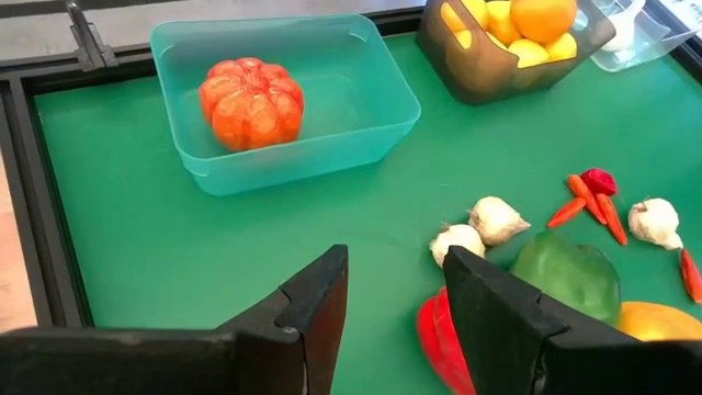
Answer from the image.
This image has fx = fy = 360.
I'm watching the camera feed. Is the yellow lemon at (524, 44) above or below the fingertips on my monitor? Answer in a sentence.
In the picture, the yellow lemon at (524, 44) is above the fingertips.
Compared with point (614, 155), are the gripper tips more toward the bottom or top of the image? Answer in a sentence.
The gripper tips are closer to the bottom edge than point (614, 155).
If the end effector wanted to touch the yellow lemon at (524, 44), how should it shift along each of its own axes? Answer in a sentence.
Move 18.2 centimetres to the right, 8.6 centimetres up and 34.0 centimetres forward.
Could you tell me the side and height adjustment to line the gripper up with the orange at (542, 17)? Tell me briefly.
Slide 19.4 centimetres to the right and 11.3 centimetres up.
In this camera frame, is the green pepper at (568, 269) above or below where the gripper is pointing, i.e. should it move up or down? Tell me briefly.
Down, in its own frame.
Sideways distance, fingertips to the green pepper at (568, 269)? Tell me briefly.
14.5 centimetres to the right, more or less.
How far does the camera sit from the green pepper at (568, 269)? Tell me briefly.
About 25.6 centimetres.
